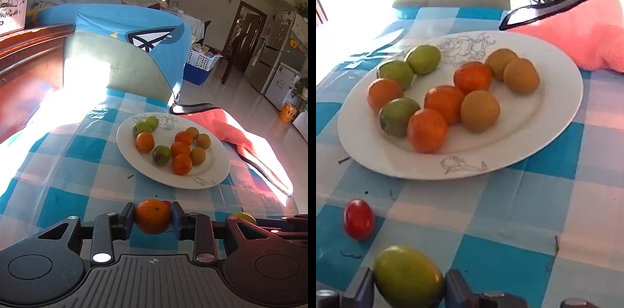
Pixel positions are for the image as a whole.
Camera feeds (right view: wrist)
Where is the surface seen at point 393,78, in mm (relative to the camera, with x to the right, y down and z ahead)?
(-66, -68, 320)

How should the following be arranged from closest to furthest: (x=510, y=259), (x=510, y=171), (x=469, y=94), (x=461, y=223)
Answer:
(x=510, y=259) → (x=461, y=223) → (x=510, y=171) → (x=469, y=94)

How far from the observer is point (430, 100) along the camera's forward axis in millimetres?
279

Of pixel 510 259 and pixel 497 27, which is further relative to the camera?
pixel 497 27

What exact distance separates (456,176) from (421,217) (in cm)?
3.5

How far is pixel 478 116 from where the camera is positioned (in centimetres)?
26.7

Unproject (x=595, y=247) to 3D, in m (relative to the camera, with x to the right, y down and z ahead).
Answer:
(0.074, 0.052, 0.203)

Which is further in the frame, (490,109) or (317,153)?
(317,153)

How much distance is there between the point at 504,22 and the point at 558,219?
26.6 centimetres

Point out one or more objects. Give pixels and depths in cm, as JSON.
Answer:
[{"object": "pink towel", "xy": [613, 42], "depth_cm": 29.4}, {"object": "white plate", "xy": [557, 102], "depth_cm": 27.6}, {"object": "green fruit", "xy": [409, 280], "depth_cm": 11.5}, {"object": "small red tomato", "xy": [358, 219], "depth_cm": 22.6}]

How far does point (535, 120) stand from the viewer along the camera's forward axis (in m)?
0.270

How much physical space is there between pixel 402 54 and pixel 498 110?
154 millimetres

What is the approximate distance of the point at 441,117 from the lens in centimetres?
26.4

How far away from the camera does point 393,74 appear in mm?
322

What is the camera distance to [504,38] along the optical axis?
14.27 inches

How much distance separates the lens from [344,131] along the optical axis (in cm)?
29.5

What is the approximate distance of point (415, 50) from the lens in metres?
0.345

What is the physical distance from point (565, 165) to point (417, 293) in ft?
0.531
